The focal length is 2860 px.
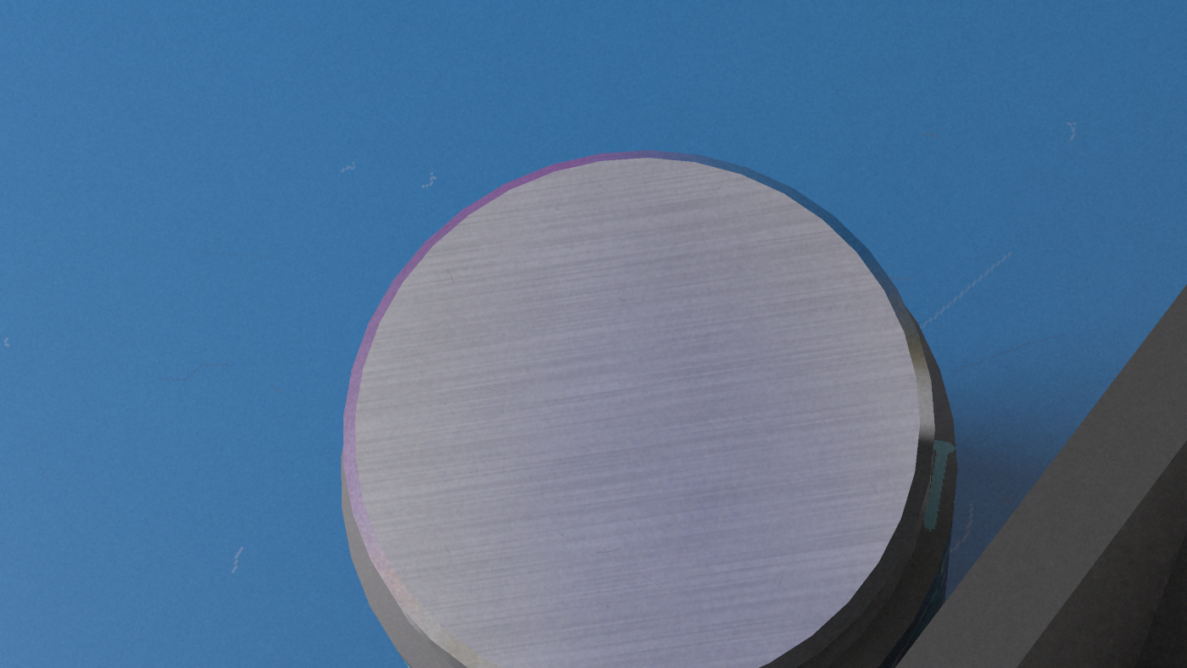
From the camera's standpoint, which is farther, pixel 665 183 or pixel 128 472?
pixel 128 472

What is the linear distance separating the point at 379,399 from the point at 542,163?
5.97 inches

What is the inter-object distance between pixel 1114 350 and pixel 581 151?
0.104 meters

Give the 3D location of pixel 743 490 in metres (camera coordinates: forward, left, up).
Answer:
(0.375, -0.020, -0.020)

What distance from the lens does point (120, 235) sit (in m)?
0.531

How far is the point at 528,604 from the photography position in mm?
372

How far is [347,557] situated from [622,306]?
137mm

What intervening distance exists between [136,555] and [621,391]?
0.518 feet

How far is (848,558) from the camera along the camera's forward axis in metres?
0.370

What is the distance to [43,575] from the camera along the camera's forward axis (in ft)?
1.674

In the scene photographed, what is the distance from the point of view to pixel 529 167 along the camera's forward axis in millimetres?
528

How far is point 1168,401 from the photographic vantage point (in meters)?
0.326

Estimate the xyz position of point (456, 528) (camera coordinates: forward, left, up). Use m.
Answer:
(0.377, 0.018, -0.026)

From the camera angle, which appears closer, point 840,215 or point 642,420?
point 642,420

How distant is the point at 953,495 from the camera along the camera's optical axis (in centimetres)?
39.2

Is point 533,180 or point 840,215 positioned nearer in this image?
point 533,180

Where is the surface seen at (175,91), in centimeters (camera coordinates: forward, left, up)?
(54.0, 7.9, 4.6)

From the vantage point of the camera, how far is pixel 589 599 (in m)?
0.372

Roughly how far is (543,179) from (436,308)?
0.077ft

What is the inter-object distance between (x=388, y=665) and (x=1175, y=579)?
0.146 m

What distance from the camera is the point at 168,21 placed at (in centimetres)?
54.5
